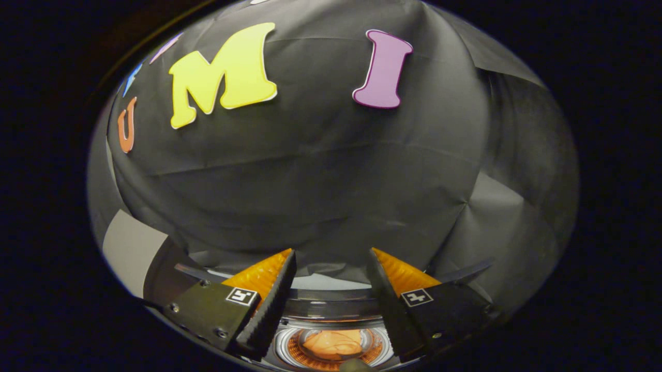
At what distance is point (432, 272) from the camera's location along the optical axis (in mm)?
576

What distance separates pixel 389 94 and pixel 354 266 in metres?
0.848

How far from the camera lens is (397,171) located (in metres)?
0.475

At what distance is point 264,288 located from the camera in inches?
3.20

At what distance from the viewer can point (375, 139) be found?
1.358ft

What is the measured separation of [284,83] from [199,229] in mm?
795

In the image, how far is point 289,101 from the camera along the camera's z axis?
32.0 centimetres

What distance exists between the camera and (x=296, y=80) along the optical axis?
0.285 metres

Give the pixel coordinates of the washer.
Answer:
(331, 310)

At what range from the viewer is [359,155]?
445 mm

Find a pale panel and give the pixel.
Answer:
(127, 248)

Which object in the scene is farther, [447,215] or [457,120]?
[447,215]

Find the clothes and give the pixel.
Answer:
(334, 344)

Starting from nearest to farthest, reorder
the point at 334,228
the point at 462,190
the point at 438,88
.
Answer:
1. the point at 438,88
2. the point at 462,190
3. the point at 334,228

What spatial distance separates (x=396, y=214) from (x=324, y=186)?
0.942 feet

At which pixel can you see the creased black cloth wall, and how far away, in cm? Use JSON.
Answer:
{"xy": [331, 171], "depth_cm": 47.5}

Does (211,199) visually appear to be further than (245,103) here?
Yes

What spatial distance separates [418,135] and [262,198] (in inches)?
20.18

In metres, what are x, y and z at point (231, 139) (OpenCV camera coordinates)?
(-0.267, -0.157, 0.358)

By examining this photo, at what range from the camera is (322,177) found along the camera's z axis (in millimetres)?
487

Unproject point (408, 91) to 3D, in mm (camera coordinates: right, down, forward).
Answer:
(179, -287, 316)
